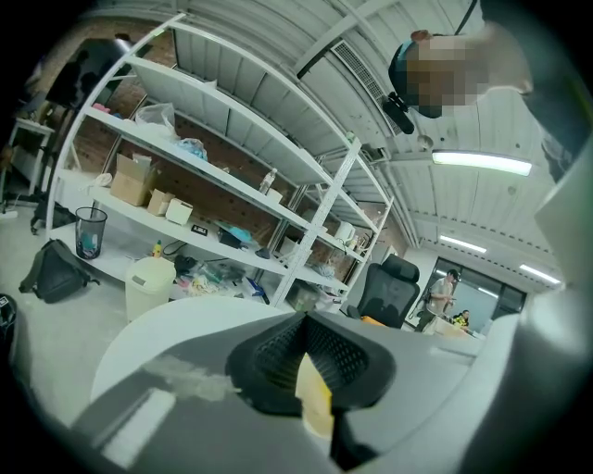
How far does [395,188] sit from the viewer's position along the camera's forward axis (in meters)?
2.085

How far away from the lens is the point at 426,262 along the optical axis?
11.969 feet

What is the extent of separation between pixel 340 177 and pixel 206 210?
4.196 feet

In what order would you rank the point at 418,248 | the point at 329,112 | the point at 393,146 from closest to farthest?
1. the point at 329,112
2. the point at 393,146
3. the point at 418,248

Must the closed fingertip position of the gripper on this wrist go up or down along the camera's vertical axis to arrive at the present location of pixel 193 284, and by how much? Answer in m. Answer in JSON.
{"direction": "down", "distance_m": 0.274}

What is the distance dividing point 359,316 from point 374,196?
1.519 metres

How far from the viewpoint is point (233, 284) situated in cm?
117.0

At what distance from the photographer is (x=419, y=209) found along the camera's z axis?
271.2 cm

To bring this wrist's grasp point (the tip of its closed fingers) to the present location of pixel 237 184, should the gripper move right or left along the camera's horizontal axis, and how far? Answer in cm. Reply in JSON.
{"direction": "left", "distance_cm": 37.4}

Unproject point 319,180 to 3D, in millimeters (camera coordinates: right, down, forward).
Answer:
(163, -513, 1143)

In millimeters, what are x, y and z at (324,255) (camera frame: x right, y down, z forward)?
(378, 256, 2130)

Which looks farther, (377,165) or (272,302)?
(377,165)

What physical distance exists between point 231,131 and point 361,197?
1.800 meters

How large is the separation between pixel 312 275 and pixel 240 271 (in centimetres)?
73.8

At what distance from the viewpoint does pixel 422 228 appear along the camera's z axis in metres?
3.305

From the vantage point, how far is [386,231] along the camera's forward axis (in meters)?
3.010

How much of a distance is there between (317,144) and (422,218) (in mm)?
3091

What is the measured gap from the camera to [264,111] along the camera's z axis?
3.524 feet

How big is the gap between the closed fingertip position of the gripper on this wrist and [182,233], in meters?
0.888

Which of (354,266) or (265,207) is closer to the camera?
(265,207)

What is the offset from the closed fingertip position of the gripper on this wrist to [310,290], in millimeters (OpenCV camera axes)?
(105, 490, 1332)

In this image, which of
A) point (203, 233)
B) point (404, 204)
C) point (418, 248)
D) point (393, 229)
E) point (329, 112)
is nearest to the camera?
point (203, 233)

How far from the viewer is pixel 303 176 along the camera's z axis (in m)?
1.230

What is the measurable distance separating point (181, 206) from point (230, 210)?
0.632 m

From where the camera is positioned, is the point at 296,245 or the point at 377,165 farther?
the point at 377,165

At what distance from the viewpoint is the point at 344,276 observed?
8.333ft

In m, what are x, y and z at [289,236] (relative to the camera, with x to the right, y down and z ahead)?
(-0.130, -0.036, 1.683)
